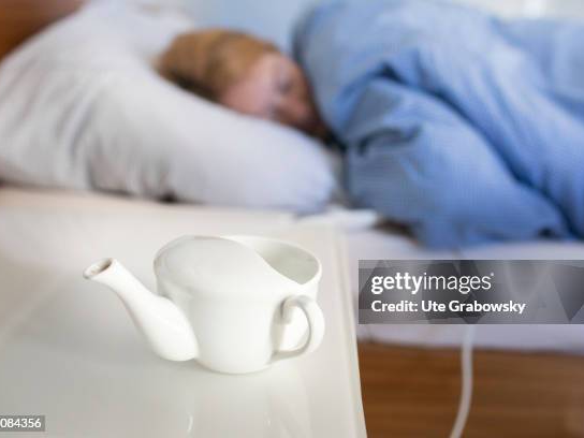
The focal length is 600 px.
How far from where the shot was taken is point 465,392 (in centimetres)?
33

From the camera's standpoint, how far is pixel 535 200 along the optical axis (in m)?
0.63

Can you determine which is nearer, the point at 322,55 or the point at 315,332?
the point at 315,332

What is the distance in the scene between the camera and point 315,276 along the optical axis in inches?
11.3

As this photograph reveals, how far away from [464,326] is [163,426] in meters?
0.16

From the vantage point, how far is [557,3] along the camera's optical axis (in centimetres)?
127

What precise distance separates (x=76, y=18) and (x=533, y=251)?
70 centimetres

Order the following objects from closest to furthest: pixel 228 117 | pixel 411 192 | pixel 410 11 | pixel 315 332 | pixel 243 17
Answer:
pixel 315 332, pixel 411 192, pixel 228 117, pixel 410 11, pixel 243 17

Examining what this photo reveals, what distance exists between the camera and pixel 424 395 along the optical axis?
0.33 m

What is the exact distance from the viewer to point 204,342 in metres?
0.28

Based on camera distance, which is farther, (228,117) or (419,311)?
(228,117)

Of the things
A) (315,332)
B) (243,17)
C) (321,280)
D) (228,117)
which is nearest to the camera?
(315,332)

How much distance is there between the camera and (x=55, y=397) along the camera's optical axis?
272 millimetres

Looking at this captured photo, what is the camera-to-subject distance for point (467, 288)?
30 centimetres

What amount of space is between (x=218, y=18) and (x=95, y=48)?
2.14ft

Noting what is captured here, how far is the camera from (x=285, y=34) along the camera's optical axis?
1.36 meters

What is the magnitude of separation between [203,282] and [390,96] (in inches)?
19.9

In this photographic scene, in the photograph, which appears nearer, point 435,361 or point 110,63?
point 435,361

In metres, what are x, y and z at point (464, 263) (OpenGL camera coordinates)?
(0.09, -0.02, -0.31)

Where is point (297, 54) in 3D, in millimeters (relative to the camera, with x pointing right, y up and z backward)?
(10, 275, -1004)

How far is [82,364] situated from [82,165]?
44 centimetres

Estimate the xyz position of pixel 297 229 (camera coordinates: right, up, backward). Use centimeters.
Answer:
(0, -1, -45)

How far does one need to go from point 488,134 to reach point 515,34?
0.30 meters
